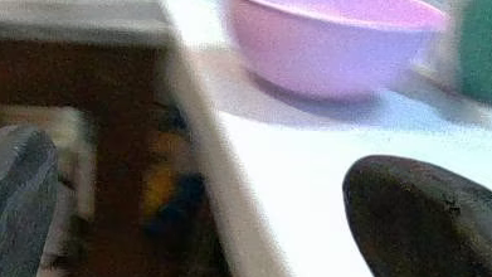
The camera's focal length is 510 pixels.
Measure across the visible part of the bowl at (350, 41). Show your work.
Real span ≈ 11.5 cm
Opposite edges: (228, 22), (418, 53)
Apparent span = sqrt((418 - 228)^2 + (53 - 22)^2) = 193 px
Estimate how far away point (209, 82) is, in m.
0.370
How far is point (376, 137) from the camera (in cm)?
31.7
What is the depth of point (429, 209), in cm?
7.8
